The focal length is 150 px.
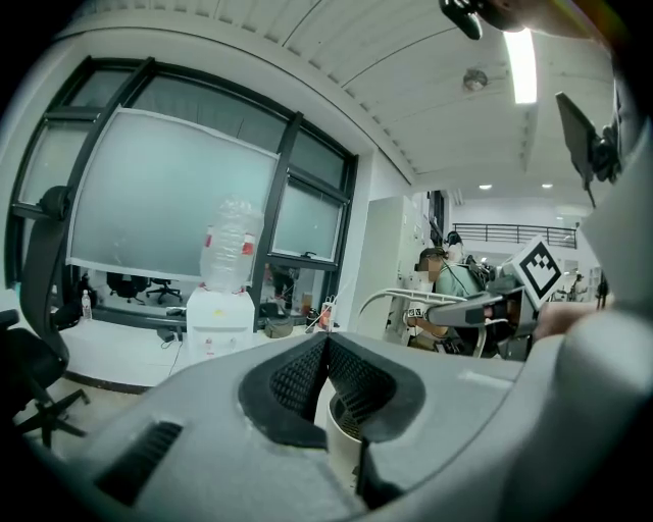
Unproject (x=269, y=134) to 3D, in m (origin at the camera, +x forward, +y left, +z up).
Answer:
(1.201, 0.540, 1.196)

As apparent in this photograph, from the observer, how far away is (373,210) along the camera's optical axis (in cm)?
157.5

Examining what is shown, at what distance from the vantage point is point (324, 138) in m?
1.545

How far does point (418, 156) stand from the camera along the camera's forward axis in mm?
1944

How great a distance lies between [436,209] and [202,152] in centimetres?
712.5

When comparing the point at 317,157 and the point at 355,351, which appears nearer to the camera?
the point at 355,351

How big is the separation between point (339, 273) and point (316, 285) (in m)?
0.342

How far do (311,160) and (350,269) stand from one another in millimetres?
1304

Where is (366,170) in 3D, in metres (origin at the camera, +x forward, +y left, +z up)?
(1.718, -0.503, 1.075)

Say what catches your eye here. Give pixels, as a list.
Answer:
- water dispenser (219, 321)
- white container (342, 433)

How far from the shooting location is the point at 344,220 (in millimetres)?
1798

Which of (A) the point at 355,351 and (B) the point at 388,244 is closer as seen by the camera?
(A) the point at 355,351

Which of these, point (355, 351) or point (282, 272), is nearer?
point (355, 351)

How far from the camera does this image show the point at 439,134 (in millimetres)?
1390

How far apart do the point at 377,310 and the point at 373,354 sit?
1.476 m

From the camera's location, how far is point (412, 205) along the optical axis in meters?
1.460

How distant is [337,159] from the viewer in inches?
71.12

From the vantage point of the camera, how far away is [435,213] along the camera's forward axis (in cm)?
518.5
